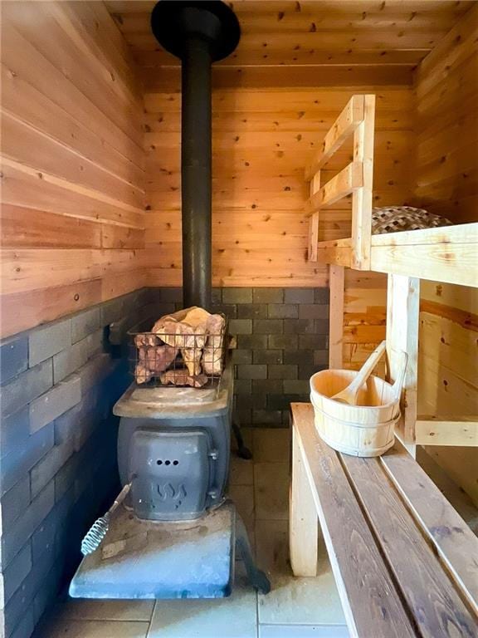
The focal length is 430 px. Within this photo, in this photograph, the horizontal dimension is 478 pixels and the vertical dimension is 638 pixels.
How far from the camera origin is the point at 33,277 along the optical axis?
116 cm

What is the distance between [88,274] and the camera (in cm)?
157

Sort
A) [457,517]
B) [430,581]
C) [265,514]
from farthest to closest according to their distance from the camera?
1. [265,514]
2. [457,517]
3. [430,581]

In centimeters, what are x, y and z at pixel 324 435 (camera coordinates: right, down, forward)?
(25, 35, 126)

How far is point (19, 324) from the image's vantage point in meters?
1.09

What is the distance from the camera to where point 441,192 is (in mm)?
2121

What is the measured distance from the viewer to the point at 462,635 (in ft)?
2.21

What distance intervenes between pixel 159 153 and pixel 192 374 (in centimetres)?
150

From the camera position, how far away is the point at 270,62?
2.25m

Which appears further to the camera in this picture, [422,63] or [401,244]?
[422,63]

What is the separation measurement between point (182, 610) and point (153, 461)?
46cm

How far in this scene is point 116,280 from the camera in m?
1.92

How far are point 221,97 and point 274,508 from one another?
7.07 feet

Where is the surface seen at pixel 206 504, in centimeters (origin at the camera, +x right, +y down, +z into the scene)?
(-11, 61, 140)

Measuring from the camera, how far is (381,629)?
2.24 ft

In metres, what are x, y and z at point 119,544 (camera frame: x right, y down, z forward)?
(-0.36, 0.68, 1.28)

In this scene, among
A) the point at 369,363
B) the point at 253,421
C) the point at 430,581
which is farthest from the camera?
the point at 253,421

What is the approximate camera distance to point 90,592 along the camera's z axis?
114cm

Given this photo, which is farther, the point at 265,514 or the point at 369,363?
the point at 265,514

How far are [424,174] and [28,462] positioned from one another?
2260 millimetres

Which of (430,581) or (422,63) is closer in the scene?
(430,581)

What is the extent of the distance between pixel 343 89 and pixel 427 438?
1975 millimetres

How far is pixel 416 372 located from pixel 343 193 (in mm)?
682
